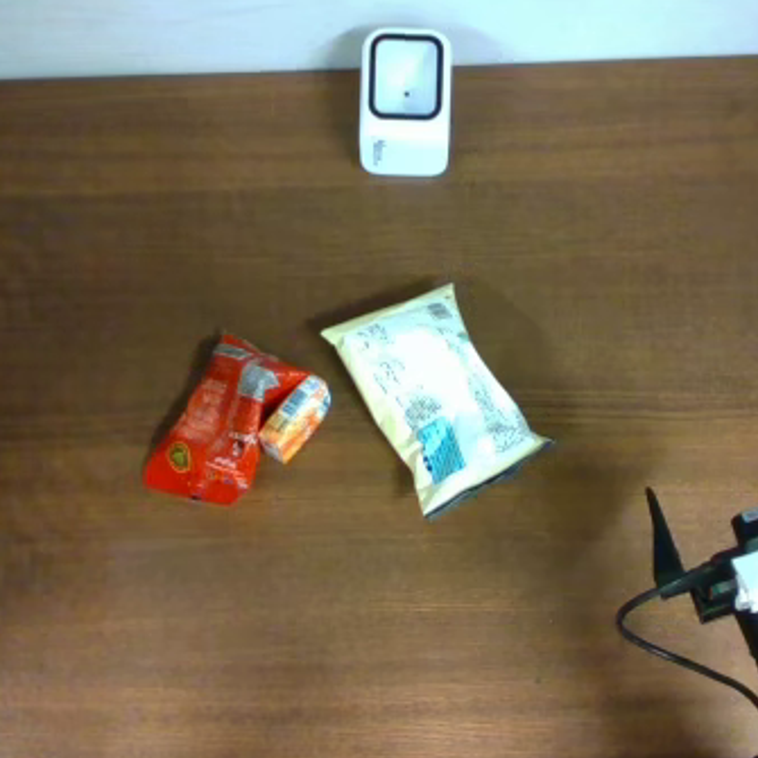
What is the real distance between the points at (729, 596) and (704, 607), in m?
0.018
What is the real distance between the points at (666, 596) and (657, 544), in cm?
3.7
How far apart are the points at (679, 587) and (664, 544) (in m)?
0.031
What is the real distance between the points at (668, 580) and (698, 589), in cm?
2.0
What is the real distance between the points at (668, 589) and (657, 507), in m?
0.064
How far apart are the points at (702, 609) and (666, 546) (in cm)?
5.0
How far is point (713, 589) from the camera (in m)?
0.699
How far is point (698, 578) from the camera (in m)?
0.705
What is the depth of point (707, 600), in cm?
69.9
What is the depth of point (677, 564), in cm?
71.4
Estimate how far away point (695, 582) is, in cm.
70.4
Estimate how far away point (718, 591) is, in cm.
69.8
